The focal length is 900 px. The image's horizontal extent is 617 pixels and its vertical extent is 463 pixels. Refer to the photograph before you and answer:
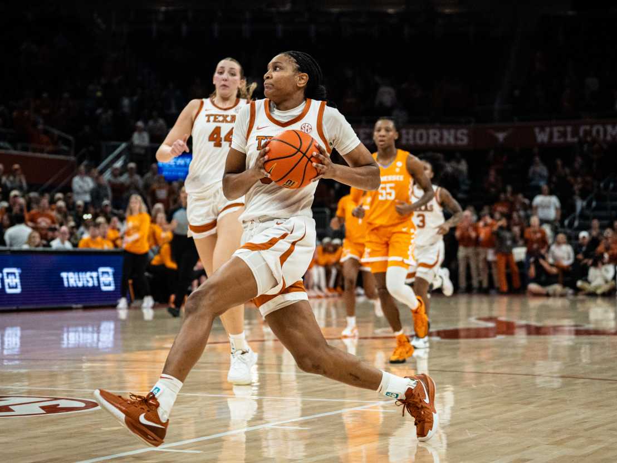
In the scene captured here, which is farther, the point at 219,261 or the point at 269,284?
the point at 219,261

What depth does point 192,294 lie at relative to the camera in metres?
4.31

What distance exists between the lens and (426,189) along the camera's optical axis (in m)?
8.94

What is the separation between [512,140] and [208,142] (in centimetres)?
2226

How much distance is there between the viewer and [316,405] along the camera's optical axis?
18.7ft

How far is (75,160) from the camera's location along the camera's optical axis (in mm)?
24117

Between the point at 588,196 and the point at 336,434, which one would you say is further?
the point at 588,196

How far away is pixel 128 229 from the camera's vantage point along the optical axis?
15809mm

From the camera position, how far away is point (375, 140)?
8.86 metres

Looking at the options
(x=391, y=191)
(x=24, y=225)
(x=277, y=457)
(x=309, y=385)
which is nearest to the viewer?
(x=277, y=457)

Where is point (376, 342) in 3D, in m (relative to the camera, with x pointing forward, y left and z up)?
(10.11, -0.76, -1.24)

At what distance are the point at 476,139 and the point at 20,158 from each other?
45.4 feet

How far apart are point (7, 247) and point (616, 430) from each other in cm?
1201

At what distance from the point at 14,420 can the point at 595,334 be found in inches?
304

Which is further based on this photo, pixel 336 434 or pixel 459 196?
pixel 459 196

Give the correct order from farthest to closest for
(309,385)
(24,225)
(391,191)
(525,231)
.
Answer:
(525,231)
(24,225)
(391,191)
(309,385)

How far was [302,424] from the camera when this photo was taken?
505cm

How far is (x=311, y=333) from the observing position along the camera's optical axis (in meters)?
4.57

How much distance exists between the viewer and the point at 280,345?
382 inches

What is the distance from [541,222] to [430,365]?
1701 centimetres

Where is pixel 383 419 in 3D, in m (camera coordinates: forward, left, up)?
(5.27, -0.44, -1.10)

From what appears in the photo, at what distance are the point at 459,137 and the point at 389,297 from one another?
20.5 metres

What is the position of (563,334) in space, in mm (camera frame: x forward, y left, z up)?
(10903, -3083, -1240)
